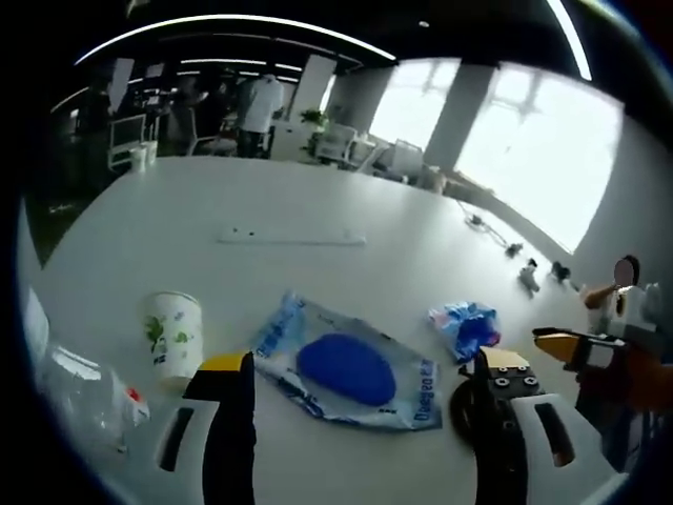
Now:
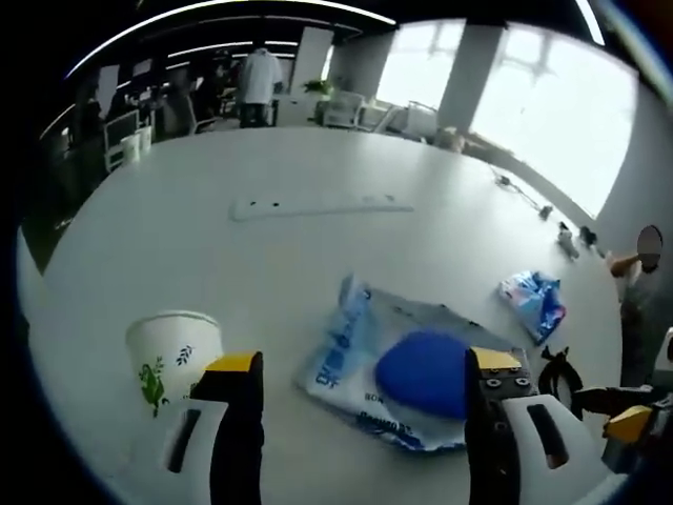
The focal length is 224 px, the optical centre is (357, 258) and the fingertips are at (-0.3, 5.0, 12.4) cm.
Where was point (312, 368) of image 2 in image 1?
[254, 344]
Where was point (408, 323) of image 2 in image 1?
[328, 327]
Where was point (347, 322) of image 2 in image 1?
[282, 319]
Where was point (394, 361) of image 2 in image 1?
[313, 351]
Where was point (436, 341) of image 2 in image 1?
[349, 343]
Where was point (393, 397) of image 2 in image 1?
[308, 374]
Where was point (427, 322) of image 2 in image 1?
[344, 329]
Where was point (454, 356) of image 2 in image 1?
[362, 355]
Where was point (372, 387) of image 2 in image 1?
[293, 364]
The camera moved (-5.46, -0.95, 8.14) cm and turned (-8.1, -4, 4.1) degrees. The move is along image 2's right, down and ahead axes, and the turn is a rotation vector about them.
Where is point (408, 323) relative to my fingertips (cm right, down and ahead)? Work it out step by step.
Match in image 1: (328, 327)
Lens distortion: small
With the camera's turn undone = (328, 327) rotated by (8.1, 4, -4.1) degrees = (348, 295)
Parallax in x = 348 - 408 = -60 px
Pixels from centre = 348 - 357 = -9 px
Depth = (focal length * move right - pixels from centre * move ahead) / parallax = (224 * (-5.46) - (-9) * 8.14) / (-60) = (-1223.04 - (-73.26)) / (-60) = -1149.78 / (-60) = 19.2 cm
Right of the camera ~ 4.6 cm
Down from the camera ~ 5.8 cm
From the fingertips = (right, down, depth) - fingertips = (4.6, 5.8, 19.2) - (-0.3, 5.0, 12.4) = (4.9, 0.8, 6.8) cm
Would closing now pinch that exact spot? no
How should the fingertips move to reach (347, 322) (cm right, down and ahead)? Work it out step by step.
Match in image 1: (282, 319)
Lens distortion: too large to triangulate
Depth by eye ~ 16.0 cm
Right of the camera ~ -0.8 cm
Down from the camera ~ 4.7 cm
From the fingertips = (right, down, depth) - fingertips = (-0.8, 4.7, 16.0) - (-0.3, 5.0, 12.4) = (-0.5, -0.3, 3.6) cm
Would closing now pinch that exact spot? no
